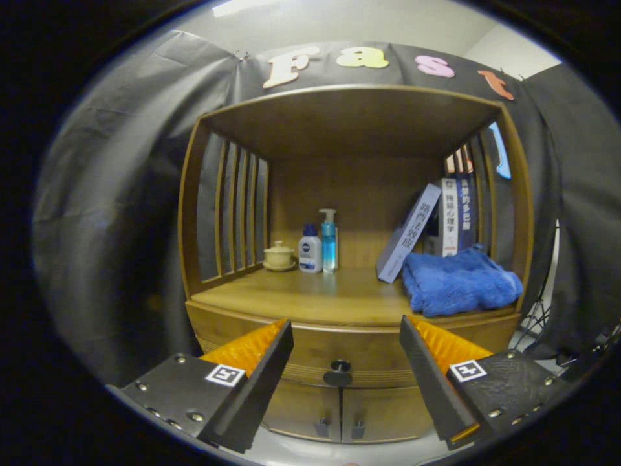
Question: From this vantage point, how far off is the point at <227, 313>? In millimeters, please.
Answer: 289 mm

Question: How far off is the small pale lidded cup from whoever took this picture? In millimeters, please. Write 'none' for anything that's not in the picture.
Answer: 537 mm

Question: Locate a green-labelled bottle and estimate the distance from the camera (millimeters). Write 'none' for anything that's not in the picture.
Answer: none

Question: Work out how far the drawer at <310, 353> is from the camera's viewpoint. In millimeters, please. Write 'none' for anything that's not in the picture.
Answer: 247 mm

